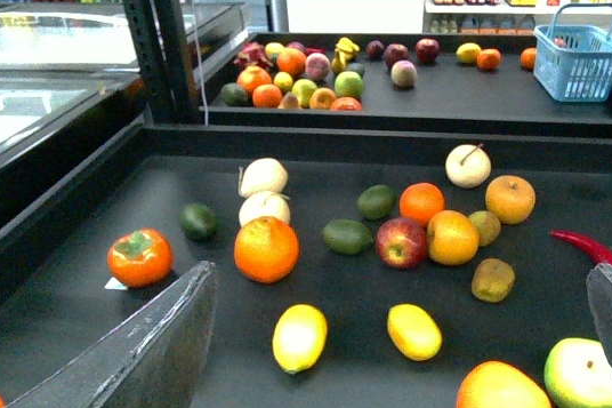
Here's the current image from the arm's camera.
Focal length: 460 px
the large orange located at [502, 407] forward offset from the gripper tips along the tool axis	0.193 m
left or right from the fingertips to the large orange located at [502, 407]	right
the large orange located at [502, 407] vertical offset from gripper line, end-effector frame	down 0.343 m
